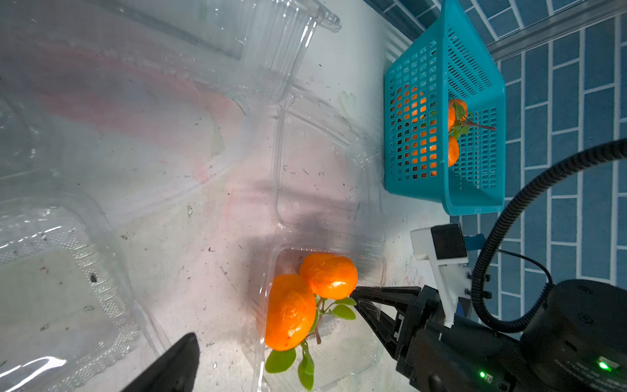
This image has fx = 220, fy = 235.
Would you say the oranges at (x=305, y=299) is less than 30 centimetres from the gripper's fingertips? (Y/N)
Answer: Y.
